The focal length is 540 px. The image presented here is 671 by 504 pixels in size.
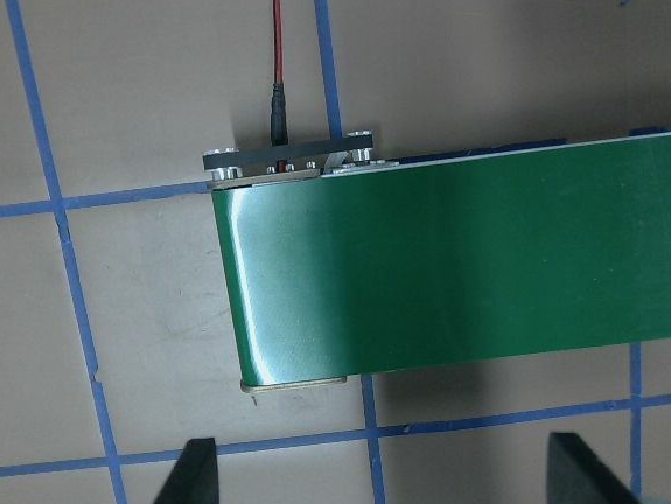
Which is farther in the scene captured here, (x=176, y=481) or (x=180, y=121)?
(x=180, y=121)

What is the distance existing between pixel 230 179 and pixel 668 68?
14.10 inches

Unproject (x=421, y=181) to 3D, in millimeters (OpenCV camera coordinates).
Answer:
(60, -49, 377)

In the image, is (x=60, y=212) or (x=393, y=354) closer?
(x=393, y=354)

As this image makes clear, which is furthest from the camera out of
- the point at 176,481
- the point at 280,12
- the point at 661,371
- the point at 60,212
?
the point at 661,371

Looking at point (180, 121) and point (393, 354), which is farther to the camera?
point (180, 121)

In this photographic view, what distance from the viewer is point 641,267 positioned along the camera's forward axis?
38.9 cm

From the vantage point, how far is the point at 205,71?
43.1 centimetres

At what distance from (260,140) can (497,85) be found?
196 mm

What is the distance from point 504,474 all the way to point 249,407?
245 millimetres

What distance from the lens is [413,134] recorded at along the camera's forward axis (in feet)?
1.448

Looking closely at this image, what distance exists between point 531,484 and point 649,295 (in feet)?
0.728

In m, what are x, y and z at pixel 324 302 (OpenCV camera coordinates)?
(-0.008, 0.037, 0.394)

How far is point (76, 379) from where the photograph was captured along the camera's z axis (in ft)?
1.580

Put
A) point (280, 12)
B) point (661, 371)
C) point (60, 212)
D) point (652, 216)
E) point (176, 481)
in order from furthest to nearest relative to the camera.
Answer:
point (661, 371) → point (60, 212) → point (280, 12) → point (652, 216) → point (176, 481)

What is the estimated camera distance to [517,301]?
0.393 m

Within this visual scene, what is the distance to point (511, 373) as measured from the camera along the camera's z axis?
0.483 meters

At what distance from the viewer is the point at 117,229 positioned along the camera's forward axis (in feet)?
1.493

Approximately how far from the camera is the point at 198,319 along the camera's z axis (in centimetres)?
47.1

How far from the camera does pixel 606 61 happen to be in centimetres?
43.2

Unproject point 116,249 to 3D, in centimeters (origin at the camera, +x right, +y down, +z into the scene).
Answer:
(-18.6, -0.2, 45.8)

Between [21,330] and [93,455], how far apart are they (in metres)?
0.132

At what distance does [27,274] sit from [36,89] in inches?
6.09
